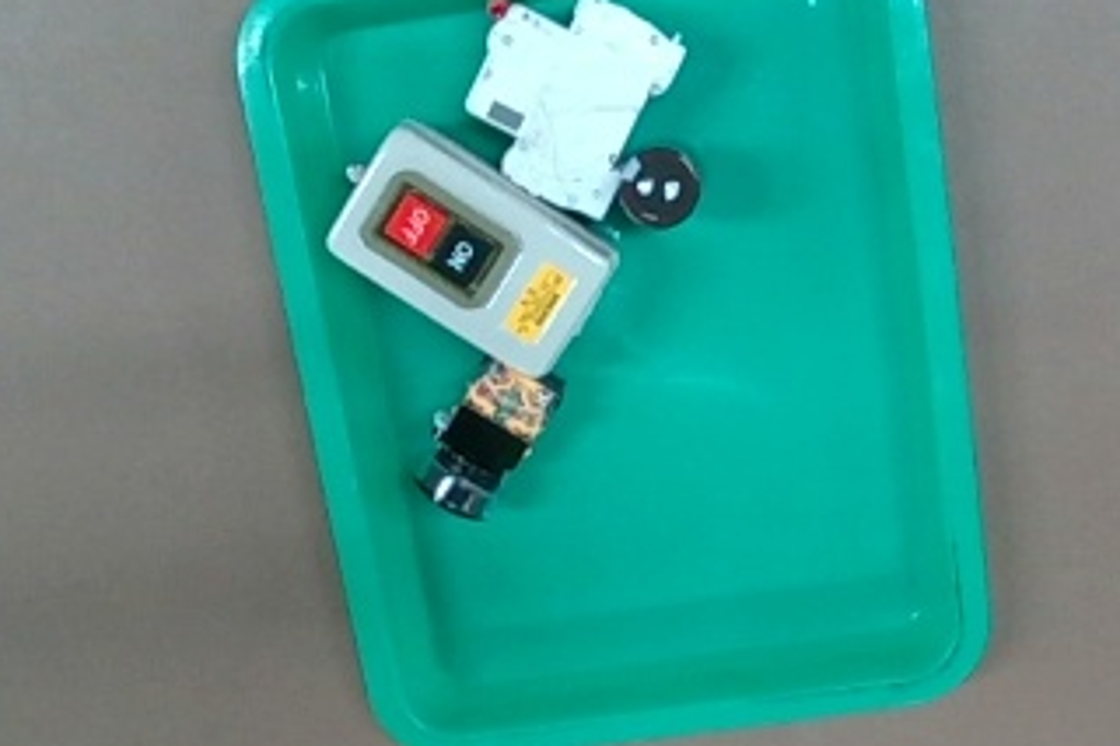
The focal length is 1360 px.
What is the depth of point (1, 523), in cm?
58.7
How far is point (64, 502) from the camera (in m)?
0.585
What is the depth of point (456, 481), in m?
0.549
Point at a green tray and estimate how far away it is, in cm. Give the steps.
Pixel: (715, 527)
Opposite edges: (302, 377), (957, 284)
Apparent size = sqrt((957 - 302)**2 + (377 - 284)**2) = 662 px
Actual size ~ 26.2 cm
Depth = focal length * actual size / apparent size = 1360 * 26.2 / 662 = 53.8 cm
